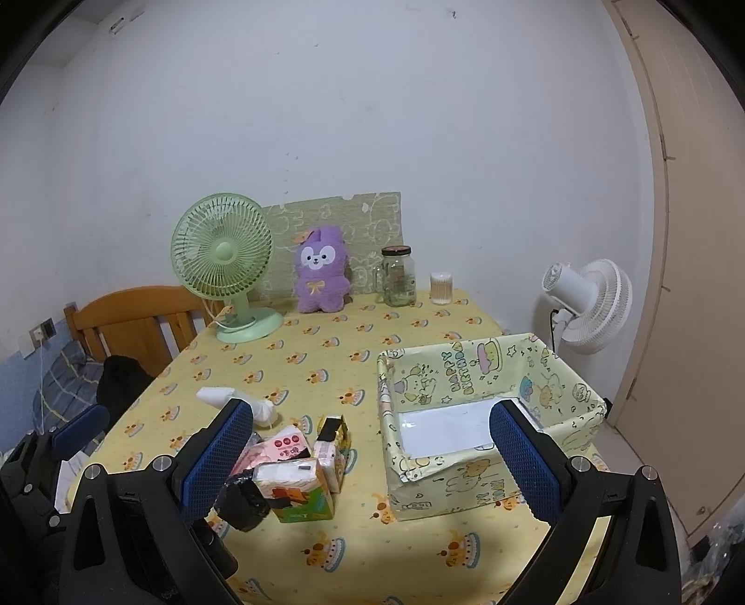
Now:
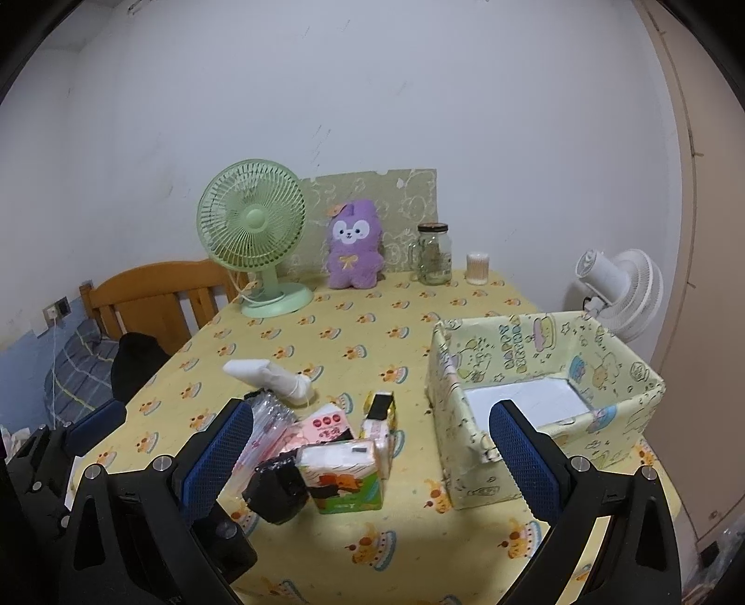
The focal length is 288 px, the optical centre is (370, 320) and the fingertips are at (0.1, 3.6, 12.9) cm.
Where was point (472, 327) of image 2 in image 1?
[414, 356]
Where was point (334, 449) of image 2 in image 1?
[284, 467]
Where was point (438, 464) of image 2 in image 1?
[385, 479]
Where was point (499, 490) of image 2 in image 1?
[431, 505]
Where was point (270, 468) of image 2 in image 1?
[235, 483]
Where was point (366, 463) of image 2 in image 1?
[309, 479]
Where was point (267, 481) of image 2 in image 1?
[232, 494]
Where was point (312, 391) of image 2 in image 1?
[276, 414]
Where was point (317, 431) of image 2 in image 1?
[278, 451]
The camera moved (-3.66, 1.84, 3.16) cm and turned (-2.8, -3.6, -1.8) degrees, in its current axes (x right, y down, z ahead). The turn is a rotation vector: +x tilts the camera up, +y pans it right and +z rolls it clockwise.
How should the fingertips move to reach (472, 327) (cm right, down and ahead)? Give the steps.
In image 1: (414, 356)
Lens distortion: too large to triangulate
Depth: about 28.5 cm
Right of the camera: about 10.6 cm
Down from the camera: about 0.7 cm
From the fingertips = (right, down, depth) - fingertips = (10.6, 0.7, 28.5) - (0.1, 3.6, 12.9) = (10.5, -2.9, 15.6) cm
Between the fingers? no
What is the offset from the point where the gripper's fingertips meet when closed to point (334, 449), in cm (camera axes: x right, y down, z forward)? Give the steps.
In image 1: (284, 467)
Lens distortion: too large to triangulate
Depth: about 18.8 cm
Right of the camera: about -2.5 cm
Down from the camera: about 9.1 cm
From the fingertips = (right, down, depth) - fingertips = (-2.5, 9.1, 18.8) - (0.1, 3.6, 12.9) = (-2.6, 5.5, 5.9) cm
Between the fingers? no
